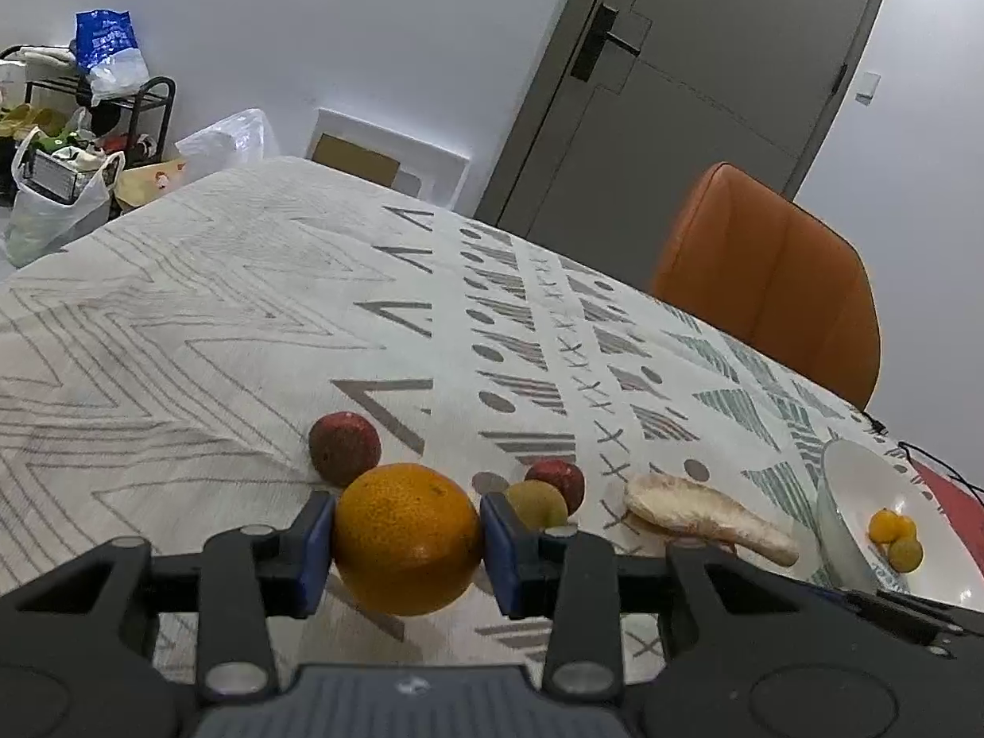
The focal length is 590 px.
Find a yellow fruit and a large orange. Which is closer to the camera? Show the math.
Yellow fruit: pixel (904, 554), depth ≈ 27.6 cm
Large orange: pixel (405, 528), depth ≈ 12.5 cm
Compare the depths: 12.5 < 27.6
Closer to the camera: large orange
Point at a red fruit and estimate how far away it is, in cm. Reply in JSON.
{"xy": [564, 474], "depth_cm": 22.7}
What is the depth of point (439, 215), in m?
0.49
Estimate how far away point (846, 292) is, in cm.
74.9
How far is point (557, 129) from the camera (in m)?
1.55
